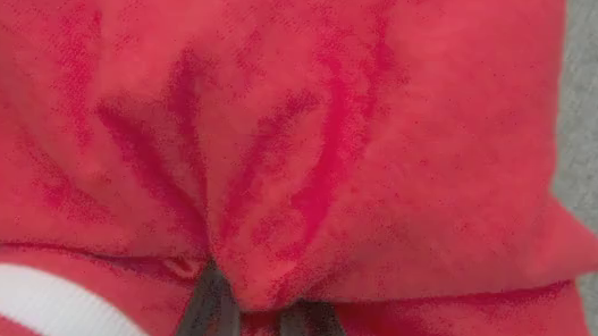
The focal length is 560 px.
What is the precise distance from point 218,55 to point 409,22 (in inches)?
1.41

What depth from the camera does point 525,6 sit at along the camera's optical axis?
109 mm

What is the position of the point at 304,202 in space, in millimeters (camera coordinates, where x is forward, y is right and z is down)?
(100, 1, 6)

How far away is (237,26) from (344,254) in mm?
46

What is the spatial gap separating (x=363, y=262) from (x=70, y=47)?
7.1 centimetres

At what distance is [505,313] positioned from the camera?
0.11 meters

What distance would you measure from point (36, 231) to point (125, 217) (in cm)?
2.0

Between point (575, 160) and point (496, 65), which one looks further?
point (575, 160)

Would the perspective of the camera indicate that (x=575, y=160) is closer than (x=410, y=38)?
No

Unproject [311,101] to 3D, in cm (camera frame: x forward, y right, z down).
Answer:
(10.3, 0.2, -1.2)

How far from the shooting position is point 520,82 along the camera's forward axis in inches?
4.15

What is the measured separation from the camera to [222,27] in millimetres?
103

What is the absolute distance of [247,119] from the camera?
10.0cm

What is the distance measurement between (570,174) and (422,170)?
2.69 inches

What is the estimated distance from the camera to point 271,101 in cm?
10.1

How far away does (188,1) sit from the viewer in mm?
106

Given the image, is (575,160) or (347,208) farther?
(575,160)

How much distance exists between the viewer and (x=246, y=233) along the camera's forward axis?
100 mm

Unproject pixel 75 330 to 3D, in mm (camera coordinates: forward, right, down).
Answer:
(95, -41, 30)

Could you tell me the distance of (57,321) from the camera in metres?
0.10

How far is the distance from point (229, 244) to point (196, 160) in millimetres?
18
